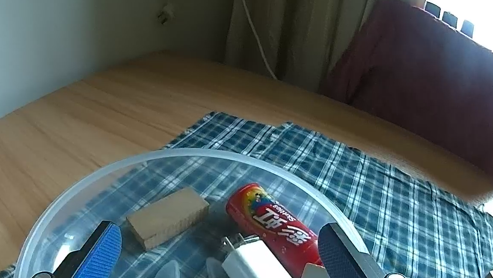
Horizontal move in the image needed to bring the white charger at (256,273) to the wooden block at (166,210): left.
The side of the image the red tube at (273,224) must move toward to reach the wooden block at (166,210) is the left.
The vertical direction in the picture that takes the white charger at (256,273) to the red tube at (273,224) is up.
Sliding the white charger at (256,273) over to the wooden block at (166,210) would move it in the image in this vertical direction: up.
